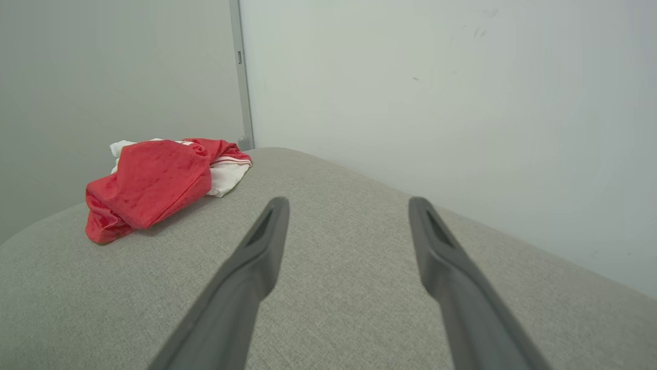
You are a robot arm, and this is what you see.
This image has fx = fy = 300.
Give me the longest visible dimension of the garment.
A. 0.254 m B. 0.176 m C. 0.367 m
A. 0.254 m

Give the depth of the garment relative to the camera.
A. 0.095 m B. 0.047 m C. 0.392 m D. 0.193 m
C. 0.392 m

